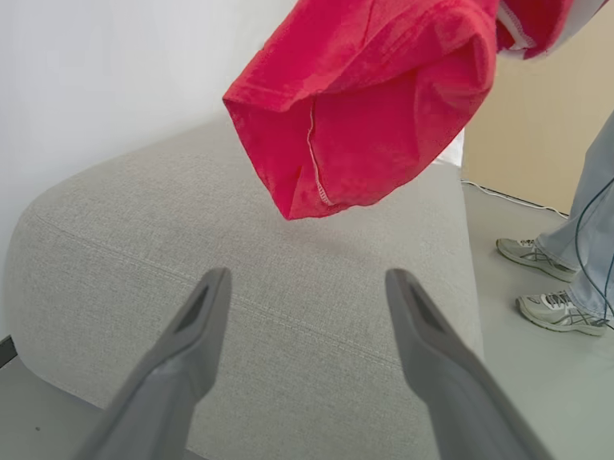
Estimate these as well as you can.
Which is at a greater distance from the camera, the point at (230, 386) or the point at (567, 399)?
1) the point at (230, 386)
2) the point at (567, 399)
2)
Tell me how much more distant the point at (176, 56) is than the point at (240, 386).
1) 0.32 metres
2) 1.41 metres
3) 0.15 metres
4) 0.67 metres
1)
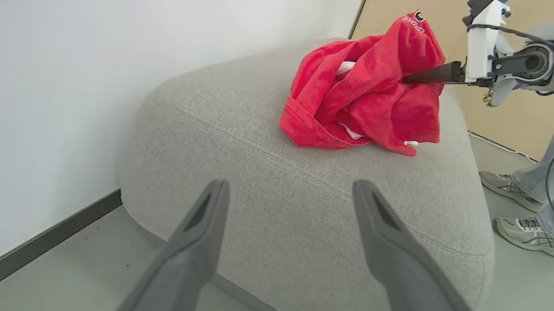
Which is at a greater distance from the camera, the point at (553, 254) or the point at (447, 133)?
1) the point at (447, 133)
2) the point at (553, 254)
2)
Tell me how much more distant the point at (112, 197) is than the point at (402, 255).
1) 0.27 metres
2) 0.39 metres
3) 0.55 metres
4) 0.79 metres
3)
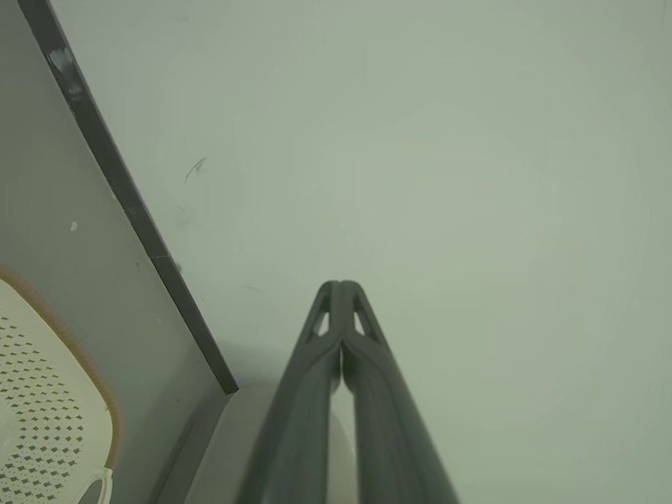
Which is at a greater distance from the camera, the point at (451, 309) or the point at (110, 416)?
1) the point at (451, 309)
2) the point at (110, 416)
1)
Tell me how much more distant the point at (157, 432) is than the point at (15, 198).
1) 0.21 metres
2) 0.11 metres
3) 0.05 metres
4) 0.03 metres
1)
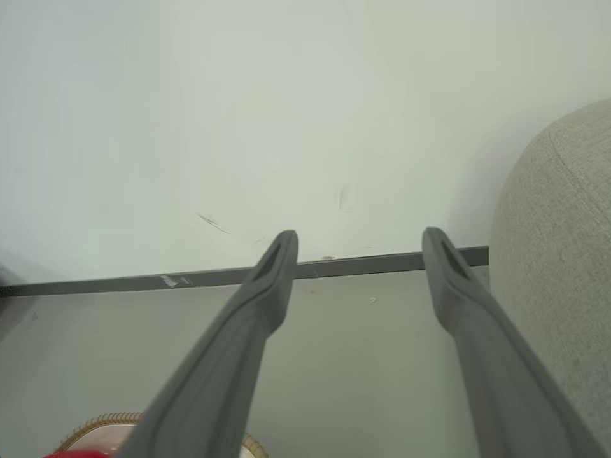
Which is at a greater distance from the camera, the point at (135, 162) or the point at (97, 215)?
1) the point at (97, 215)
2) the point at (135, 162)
1)
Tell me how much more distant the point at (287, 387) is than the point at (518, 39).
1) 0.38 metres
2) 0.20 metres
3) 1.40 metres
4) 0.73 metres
2)
